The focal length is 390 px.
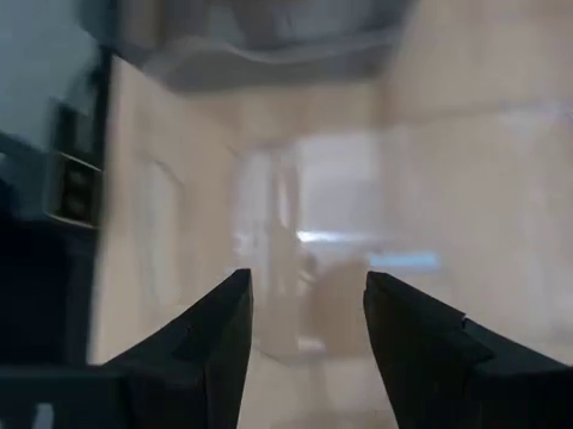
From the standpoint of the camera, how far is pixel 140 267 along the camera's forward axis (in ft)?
0.898

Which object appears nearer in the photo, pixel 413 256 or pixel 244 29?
pixel 413 256

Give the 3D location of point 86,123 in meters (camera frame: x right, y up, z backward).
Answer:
(-0.152, 0.069, -0.290)

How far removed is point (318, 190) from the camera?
0.263 metres

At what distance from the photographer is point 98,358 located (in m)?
0.267

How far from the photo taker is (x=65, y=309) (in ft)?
0.909

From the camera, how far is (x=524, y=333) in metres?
0.229

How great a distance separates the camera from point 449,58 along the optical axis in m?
0.264

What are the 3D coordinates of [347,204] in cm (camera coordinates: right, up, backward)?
(4.1, 0.7, -25.8)

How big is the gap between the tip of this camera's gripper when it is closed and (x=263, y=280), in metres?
0.156

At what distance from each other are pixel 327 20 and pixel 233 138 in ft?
0.366

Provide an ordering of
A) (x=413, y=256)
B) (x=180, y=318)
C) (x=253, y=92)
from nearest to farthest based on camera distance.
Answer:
(x=180, y=318)
(x=413, y=256)
(x=253, y=92)

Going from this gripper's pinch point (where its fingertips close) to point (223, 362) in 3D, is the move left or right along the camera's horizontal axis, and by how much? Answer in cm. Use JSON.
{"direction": "left", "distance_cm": 1.9}

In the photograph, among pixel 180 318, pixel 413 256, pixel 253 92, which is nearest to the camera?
pixel 180 318

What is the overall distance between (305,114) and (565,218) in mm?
176

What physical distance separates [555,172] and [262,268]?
0.195 meters

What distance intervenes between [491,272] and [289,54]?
0.660 ft

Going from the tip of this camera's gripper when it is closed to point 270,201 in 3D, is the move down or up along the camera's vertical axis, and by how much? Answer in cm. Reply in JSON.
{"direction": "up", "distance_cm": 2.8}

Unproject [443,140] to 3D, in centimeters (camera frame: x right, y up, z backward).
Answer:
(10.3, 4.9, -25.6)

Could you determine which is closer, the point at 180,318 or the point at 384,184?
the point at 180,318

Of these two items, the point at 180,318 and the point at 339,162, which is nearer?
the point at 180,318

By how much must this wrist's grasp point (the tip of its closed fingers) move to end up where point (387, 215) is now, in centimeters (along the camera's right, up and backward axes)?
(5.8, 1.9, -14.4)

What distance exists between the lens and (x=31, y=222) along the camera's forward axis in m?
0.237

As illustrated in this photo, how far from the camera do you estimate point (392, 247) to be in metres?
0.249

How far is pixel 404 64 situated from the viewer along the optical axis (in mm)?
269

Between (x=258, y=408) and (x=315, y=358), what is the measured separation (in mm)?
50

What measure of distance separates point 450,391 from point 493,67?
256mm
